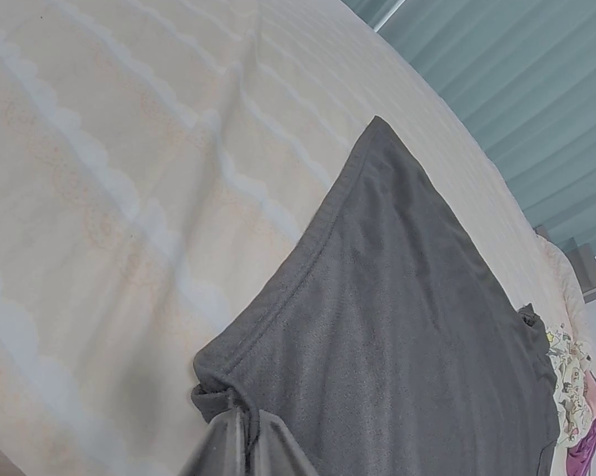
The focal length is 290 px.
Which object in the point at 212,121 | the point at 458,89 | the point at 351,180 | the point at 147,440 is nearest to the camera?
the point at 147,440

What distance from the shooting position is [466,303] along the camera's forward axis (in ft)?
0.954

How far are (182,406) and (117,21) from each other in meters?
0.298

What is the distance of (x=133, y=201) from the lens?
0.423 ft

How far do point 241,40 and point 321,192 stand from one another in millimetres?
207

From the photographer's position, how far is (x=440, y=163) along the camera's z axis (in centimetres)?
51.4

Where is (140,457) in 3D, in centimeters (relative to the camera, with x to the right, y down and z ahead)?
(-5.7, 8.3, 8.0)

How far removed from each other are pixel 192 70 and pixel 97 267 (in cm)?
18.6

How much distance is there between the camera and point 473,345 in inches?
10.54

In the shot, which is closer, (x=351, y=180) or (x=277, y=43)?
(x=351, y=180)

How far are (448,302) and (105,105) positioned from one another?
31.7 cm

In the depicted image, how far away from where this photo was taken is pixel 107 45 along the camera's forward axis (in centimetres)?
17.0

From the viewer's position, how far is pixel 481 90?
4.245ft

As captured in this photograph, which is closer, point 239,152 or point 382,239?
point 239,152

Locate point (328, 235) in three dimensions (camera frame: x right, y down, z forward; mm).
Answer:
(20, -2, 193)

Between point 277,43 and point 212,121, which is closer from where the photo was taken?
point 212,121

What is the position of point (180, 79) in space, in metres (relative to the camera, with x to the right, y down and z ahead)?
(-0.085, -0.124, 0.197)

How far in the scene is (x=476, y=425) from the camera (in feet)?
0.708

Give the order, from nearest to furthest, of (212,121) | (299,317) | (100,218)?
1. (100,218)
2. (299,317)
3. (212,121)

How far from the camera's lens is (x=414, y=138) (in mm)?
482

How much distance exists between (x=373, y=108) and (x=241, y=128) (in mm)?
288

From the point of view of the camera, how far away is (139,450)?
81mm

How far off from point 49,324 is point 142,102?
0.483ft
